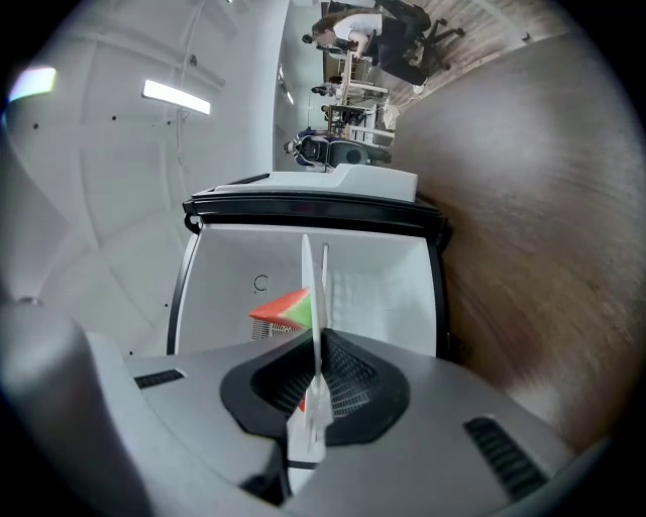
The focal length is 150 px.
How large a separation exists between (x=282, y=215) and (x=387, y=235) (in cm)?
18.3

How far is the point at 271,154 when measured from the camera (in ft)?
9.066

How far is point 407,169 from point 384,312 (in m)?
0.423

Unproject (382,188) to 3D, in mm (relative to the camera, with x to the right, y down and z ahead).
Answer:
(97, -114, 229)

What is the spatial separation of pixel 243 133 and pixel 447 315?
3975 mm

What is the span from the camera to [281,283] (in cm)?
42.6

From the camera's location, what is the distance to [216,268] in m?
0.292

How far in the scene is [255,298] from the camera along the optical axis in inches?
16.19

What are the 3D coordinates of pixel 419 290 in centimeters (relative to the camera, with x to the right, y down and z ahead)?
(17.1, 5.8, 24.3)

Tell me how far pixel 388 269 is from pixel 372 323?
0.513 ft

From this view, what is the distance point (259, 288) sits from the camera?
421 millimetres

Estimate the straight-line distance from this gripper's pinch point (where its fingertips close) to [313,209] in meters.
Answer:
0.175

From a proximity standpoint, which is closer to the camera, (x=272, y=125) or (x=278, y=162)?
(x=272, y=125)

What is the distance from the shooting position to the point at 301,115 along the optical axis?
9.812ft

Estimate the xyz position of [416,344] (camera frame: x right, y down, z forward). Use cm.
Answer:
(16.5, 15.4, 22.4)

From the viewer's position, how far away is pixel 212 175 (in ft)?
9.238

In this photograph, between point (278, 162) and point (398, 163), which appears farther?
point (278, 162)

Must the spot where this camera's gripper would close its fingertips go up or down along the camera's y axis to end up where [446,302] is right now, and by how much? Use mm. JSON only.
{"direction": "down", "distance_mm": 29}

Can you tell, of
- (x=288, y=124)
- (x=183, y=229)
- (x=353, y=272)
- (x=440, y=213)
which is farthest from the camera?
(x=288, y=124)

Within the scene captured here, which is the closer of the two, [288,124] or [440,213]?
[440,213]

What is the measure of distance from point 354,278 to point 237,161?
3723mm

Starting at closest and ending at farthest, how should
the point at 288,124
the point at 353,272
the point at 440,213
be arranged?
1. the point at 440,213
2. the point at 353,272
3. the point at 288,124

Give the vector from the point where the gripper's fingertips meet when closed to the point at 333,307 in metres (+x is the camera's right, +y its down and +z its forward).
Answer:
(0.036, 0.085, 0.305)

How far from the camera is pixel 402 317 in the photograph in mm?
286

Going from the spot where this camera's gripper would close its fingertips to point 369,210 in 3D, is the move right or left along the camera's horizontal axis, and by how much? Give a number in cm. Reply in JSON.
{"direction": "right", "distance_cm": 7.9}

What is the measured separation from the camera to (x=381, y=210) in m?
0.223

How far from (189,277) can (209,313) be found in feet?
0.311
